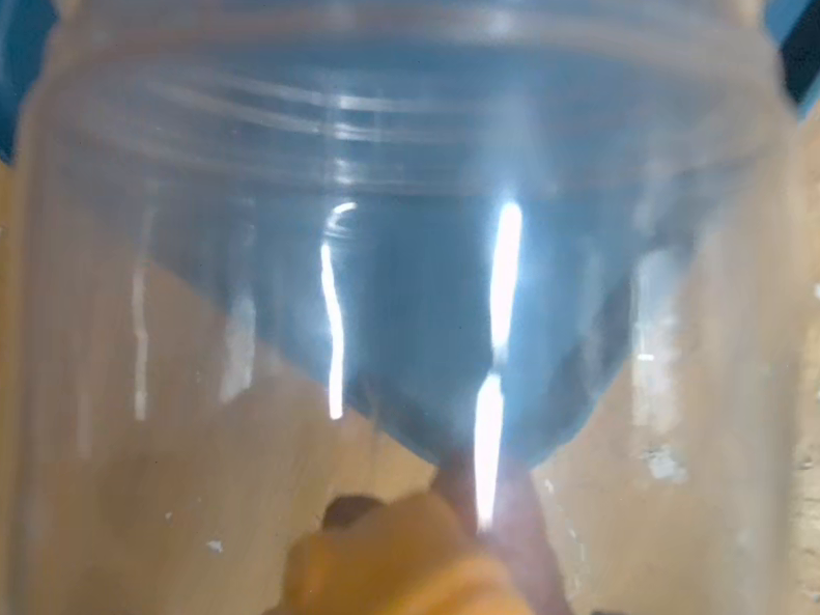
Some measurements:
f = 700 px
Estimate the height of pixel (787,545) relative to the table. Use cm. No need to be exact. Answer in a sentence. Its height is 0cm.
